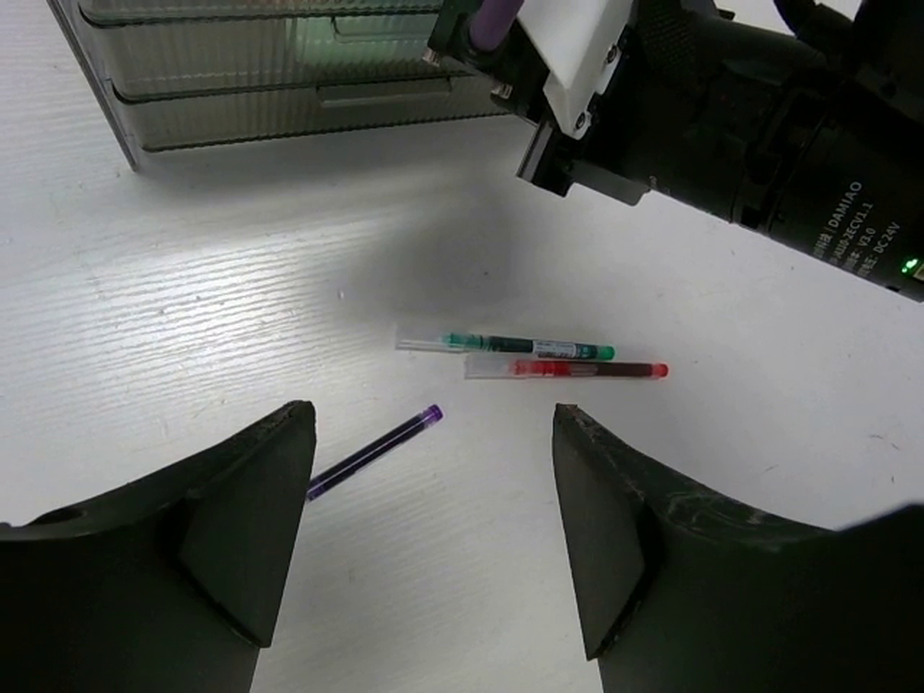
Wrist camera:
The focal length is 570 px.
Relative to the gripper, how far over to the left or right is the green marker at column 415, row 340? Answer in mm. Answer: Approximately 16 millimetres to the left.
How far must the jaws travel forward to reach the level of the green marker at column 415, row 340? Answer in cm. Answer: Around 13.2 centimetres forward.
